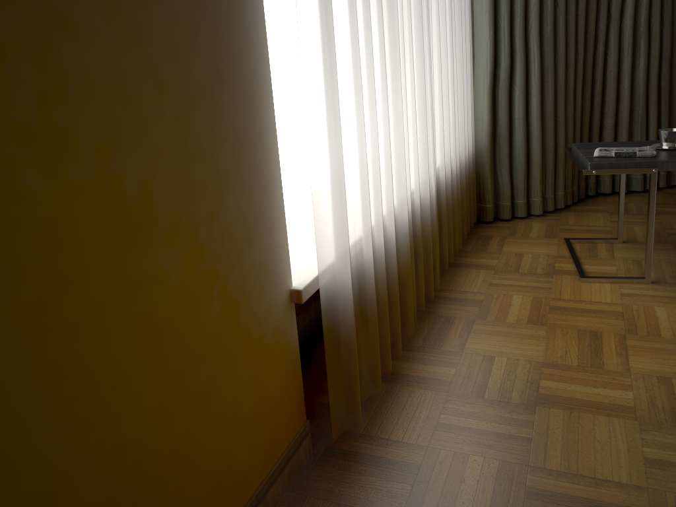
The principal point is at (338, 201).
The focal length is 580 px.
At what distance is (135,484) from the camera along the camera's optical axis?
0.95 meters

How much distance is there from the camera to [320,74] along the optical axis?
137 cm

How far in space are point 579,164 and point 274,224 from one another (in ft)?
5.43

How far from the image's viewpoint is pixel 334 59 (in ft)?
4.52

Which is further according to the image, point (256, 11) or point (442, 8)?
point (442, 8)

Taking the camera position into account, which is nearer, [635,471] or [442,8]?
[635,471]

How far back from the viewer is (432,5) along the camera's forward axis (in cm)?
239

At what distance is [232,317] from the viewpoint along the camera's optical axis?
120 cm

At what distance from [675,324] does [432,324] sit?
2.82ft

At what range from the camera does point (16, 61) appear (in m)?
0.73

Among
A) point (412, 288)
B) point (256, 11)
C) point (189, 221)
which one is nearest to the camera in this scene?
point (189, 221)

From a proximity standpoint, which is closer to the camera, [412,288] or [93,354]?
[93,354]

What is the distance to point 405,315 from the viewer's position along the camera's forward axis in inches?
80.5

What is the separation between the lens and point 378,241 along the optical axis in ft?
5.72

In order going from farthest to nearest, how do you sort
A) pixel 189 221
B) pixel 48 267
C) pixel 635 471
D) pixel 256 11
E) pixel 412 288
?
pixel 412 288, pixel 635 471, pixel 256 11, pixel 189 221, pixel 48 267

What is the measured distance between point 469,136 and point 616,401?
1714mm

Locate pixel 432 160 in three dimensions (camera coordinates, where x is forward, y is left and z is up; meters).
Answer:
(2.32, -0.37, 0.16)

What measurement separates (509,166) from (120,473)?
9.40 feet

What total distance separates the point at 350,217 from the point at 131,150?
2.46ft

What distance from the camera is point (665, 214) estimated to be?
3.33 meters

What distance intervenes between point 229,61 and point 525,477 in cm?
119

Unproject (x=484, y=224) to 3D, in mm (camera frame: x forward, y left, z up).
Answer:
(3413, -856, -139)

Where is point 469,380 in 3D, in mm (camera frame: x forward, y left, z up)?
(1844, -417, -568)
